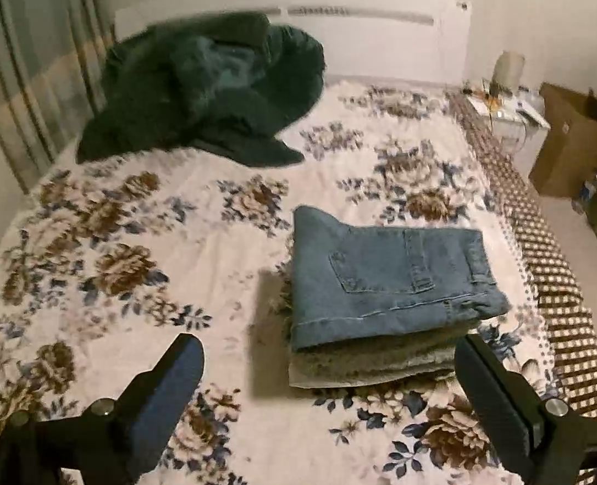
Question: Who's farther from the camera here, pixel (x=222, y=267) or pixel (x=529, y=144)?
Answer: pixel (x=529, y=144)

Question: Who's farther from the camera here, pixel (x=148, y=274) or pixel (x=305, y=55)?
Answer: pixel (x=305, y=55)

Question: Who's farther from the camera here, pixel (x=441, y=346) or pixel (x=282, y=14)?
Answer: pixel (x=282, y=14)

Question: From this vantage point, how far off is pixel (x=257, y=468), in centimetres? Just the number.
Answer: 47.6

Question: Checking: how far is pixel (x=257, y=468) from pixel (x=529, y=144), in centimetres? Just the number.
Answer: 191.9

Question: How far is pixel (x=305, y=55) located from pixel (x=441, y=346), in centimetres? Just the number.
Answer: 133.6

Question: Measure the straight-line distance from pixel (x=148, y=274) to pixel (x=222, y=267). In centimetres, please. Just the number.
Answer: 18.0

